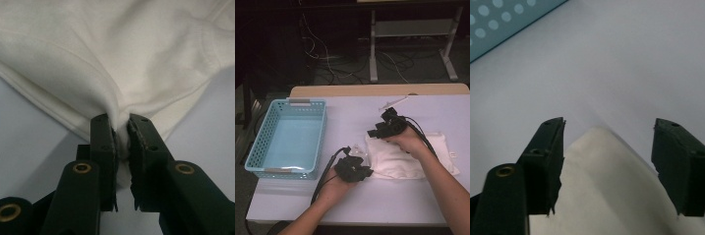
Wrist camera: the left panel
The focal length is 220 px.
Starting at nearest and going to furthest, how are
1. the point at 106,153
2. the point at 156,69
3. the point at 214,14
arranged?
the point at 106,153
the point at 156,69
the point at 214,14

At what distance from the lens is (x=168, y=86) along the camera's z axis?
116 mm

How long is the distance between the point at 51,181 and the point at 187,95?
7.8cm

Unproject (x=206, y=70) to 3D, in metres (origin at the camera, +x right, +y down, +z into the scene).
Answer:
(0.048, -0.026, 0.125)

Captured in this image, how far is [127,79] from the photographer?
11.5 centimetres

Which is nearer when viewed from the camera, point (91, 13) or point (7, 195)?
point (7, 195)

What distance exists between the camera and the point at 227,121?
135mm

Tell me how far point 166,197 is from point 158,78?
68 millimetres

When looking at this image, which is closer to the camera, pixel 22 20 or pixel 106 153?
pixel 106 153

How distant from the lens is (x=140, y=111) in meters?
0.102

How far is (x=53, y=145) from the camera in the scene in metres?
0.107

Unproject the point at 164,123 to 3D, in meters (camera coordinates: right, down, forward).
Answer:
(0.021, 0.003, 0.104)

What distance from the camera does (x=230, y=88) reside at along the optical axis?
0.146 m

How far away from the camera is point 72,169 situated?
66 mm

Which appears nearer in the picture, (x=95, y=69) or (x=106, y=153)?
(x=106, y=153)

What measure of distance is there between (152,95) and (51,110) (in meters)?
0.049

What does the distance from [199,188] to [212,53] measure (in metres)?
0.098

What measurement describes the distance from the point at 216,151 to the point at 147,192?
6.4 centimetres

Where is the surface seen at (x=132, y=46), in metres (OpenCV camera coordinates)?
(0.008, -0.040, 0.127)

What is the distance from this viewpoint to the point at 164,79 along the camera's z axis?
11.9cm

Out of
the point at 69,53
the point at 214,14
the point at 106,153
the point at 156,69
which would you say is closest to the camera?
the point at 106,153

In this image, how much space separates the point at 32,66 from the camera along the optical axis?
0.319ft

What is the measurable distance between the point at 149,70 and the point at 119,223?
0.256 ft
